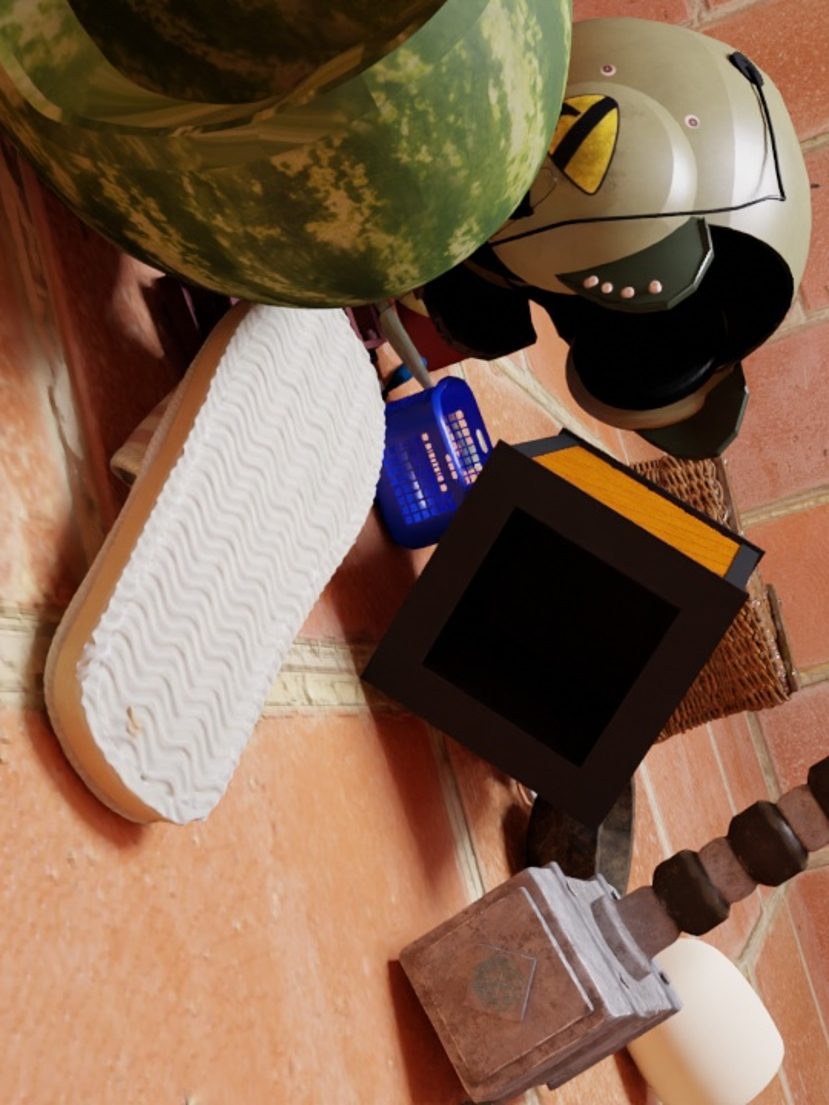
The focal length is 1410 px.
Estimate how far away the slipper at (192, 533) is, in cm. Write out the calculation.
Edge pixels: (344, 312), (99, 798)
Physical size parallel to the image plane ≈ 20.6 cm
Apparent size = √((344 - 99)² + (798 - 312)²) = 544 px
Distance = focal length · physical size / apparent size = 1410 · 20.6 / 544 = 53.4 cm
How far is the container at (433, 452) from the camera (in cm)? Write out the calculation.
Edge pixels: (443, 377), (426, 548)
Physical size parallel to the image plane ≈ 10.4 cm
Apparent size = √((443 - 426)² + (548 - 377)²) = 172 px
Distance = focal length · physical size / apparent size = 1410 · 10.4 / 172 = 85.3 cm
